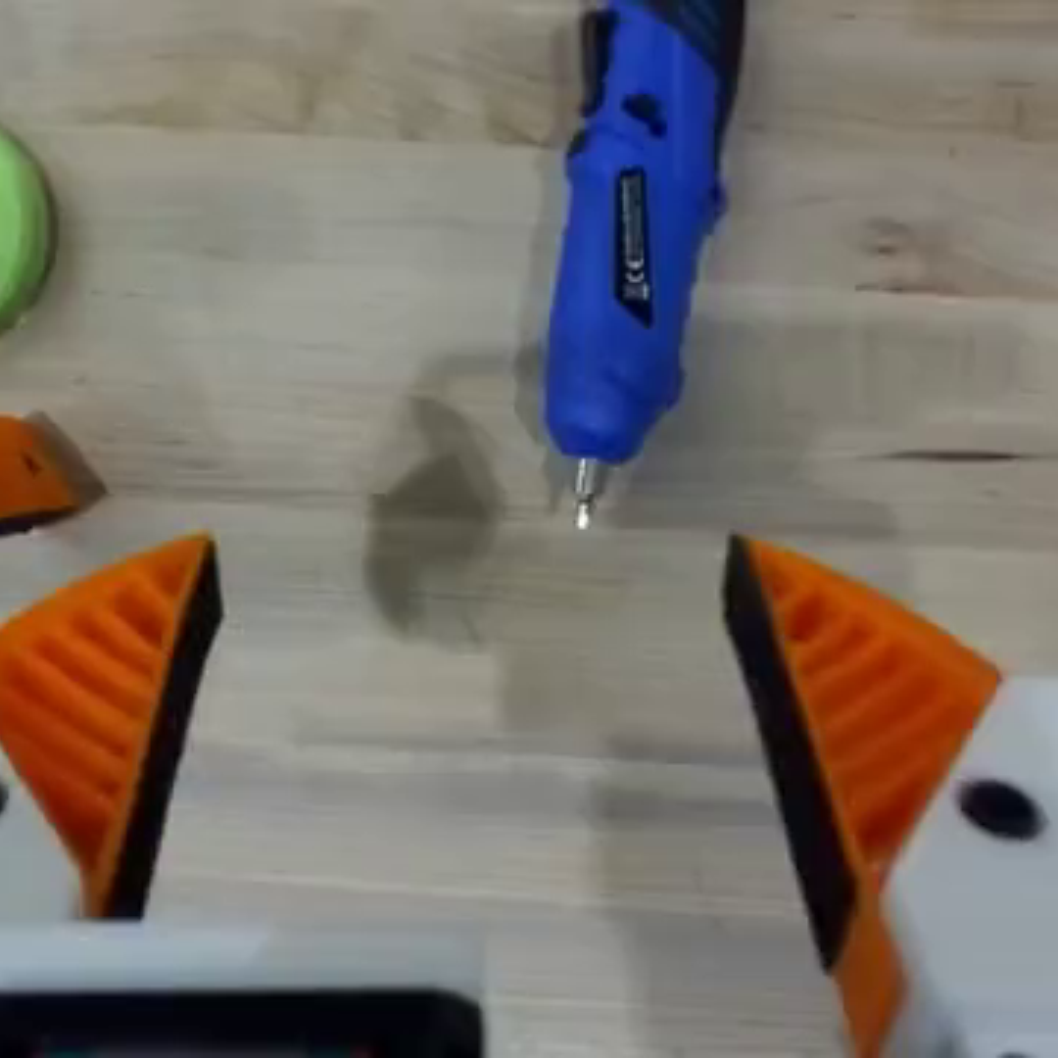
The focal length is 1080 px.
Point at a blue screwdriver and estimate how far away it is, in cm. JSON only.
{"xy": [662, 45], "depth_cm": 35.5}
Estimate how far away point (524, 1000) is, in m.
0.425
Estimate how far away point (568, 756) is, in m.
0.415
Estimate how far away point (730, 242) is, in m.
0.397
